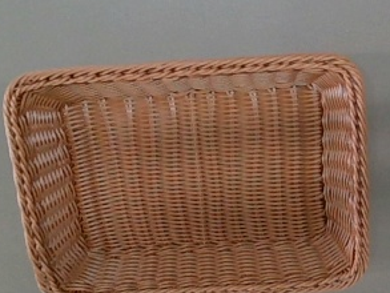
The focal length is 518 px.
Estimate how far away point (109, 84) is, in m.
0.502
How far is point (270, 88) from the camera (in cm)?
53.7
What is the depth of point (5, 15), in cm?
52.9
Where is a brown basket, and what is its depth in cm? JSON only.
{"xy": [357, 155], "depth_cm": 49.9}
